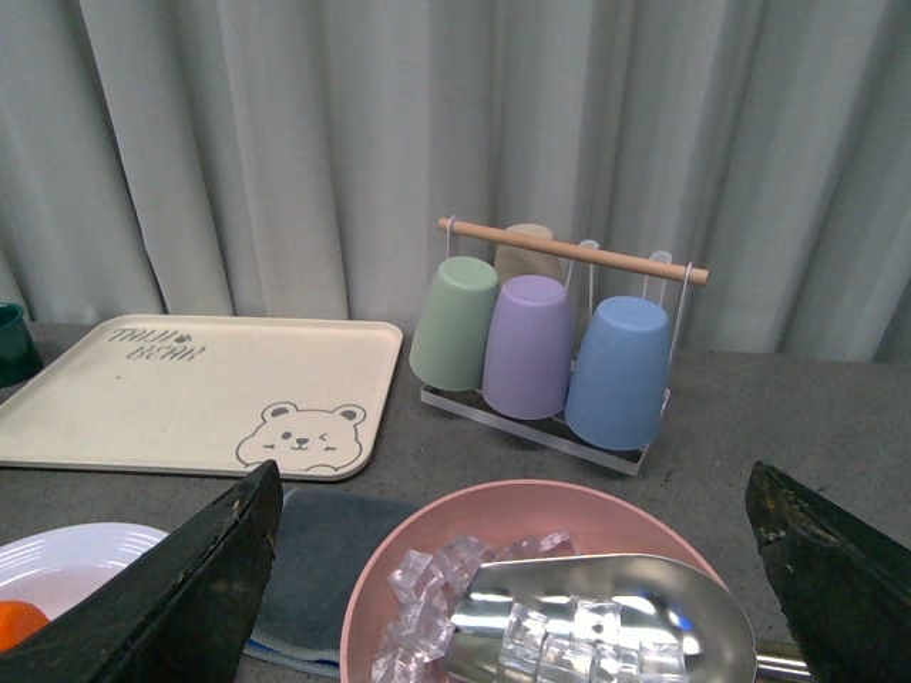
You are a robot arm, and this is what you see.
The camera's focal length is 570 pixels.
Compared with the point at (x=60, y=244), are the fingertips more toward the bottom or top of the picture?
The fingertips are closer to the bottom edge than the point at (x=60, y=244).

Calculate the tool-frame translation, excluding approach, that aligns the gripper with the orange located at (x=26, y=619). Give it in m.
The sideways and vertical offset from the gripper's axis to the orange located at (x=26, y=619) is 0.265 metres left and 0.238 metres down.

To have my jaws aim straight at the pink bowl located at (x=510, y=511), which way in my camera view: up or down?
Seen from the hand camera, aiming at the pink bowl located at (x=510, y=511) calls for a shift down.

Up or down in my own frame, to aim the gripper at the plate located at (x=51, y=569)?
In the gripper's own frame, pointing straight at the plate located at (x=51, y=569) requires the gripper to move down.

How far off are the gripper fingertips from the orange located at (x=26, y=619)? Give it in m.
The straight-line distance between the gripper tips and the orange located at (x=26, y=619) is 0.380 metres.

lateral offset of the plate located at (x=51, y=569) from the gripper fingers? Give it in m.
The off-center distance of the plate located at (x=51, y=569) from the gripper centerline is 0.293 metres left.

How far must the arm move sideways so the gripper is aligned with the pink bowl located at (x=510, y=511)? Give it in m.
The sideways correction needed to align the end effector with the pink bowl located at (x=510, y=511) is 0.026 metres right.

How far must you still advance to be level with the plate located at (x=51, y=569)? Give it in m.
Only counting the approach direction, the plate located at (x=51, y=569) is forward of the fingertip plane by 0.187 metres.

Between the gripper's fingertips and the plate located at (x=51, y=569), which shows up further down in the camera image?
In the camera image, the plate located at (x=51, y=569) appears further down.

